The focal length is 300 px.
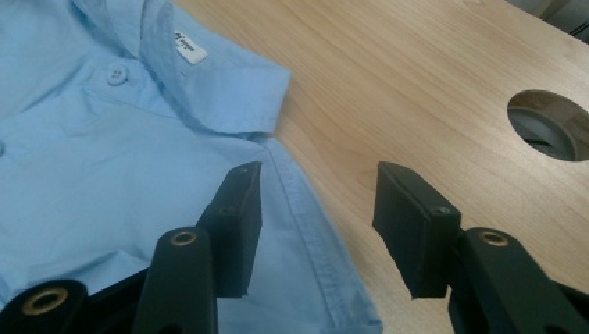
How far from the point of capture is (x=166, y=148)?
0.463 feet

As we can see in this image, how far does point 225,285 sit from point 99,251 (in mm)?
76

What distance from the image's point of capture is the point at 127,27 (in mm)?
159

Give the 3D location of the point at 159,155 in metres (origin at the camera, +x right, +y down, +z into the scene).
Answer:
(-0.063, -0.005, 0.140)

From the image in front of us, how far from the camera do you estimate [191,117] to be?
0.478ft

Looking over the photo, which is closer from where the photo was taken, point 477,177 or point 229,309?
point 229,309

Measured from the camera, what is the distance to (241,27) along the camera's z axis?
0.644 feet

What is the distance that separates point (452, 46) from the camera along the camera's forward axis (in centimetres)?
19.7

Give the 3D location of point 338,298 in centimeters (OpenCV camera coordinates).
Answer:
(1.7, 5.0, 11.5)

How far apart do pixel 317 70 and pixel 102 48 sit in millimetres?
124

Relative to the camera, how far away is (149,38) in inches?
5.57

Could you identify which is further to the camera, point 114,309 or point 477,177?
point 477,177

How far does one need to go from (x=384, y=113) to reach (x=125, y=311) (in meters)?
0.147

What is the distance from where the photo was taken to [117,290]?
0.061 meters

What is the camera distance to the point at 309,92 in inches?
6.75

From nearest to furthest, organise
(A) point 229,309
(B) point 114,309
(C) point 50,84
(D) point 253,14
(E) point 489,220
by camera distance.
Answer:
(B) point 114,309 < (A) point 229,309 < (E) point 489,220 < (C) point 50,84 < (D) point 253,14

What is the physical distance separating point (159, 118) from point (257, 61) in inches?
2.44
